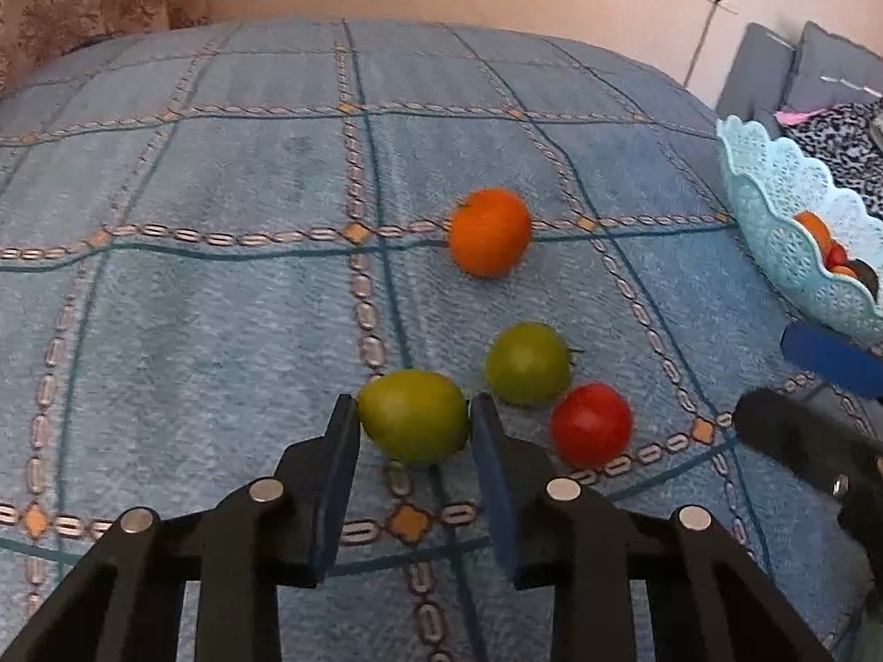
Hey, can you tell me if the darker green fruit at pixel <527, 362> is wider than 4.2 centimetres? (yes/no)
No.
What should the robot do to move the orange at pixel <489, 232> to where the darker green fruit at pixel <527, 362> is? Give the distances along the camera's left/right, up/down and forward/back. Give it in centimeters.
Right: 1 centimetre, down: 5 centimetres and back: 3 centimetres.
Could you check if the darker green fruit at pixel <527, 362> is to the left or right of the pale blue lattice basket at pixel <778, 243> in this image?
Left.
Is a gripper opening of 7 centimetres too small to fit around the orange at pixel <489, 232>? (yes/no)
No.
I'm trying to figure out the layout here. Is the pale blue lattice basket at pixel <778, 243> on the left or the right of the yellow-green fruit at pixel <414, 416> in the photo?
Right.
